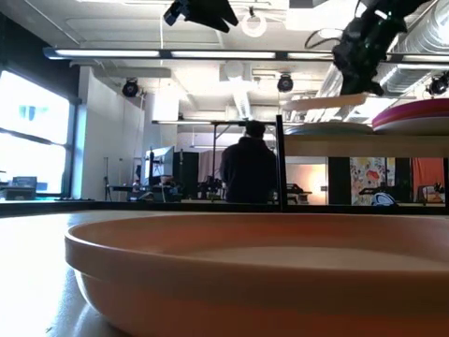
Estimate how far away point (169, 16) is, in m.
0.550
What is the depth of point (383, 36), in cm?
67.6
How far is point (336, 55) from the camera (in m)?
0.680
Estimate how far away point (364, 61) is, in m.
0.680
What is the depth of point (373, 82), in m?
0.740
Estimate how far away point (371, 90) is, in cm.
75.7
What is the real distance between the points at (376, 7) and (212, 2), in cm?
38.7
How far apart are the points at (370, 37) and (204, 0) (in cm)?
38.7
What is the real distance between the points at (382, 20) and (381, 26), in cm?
1.7
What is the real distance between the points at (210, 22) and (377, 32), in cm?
37.3
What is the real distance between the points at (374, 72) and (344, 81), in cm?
6.9
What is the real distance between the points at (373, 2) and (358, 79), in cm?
17.3
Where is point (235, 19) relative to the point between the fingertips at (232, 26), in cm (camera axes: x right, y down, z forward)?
0.7, -0.5, -1.7
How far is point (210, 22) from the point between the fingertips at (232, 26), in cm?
3.9
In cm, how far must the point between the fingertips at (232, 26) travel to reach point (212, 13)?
4.1
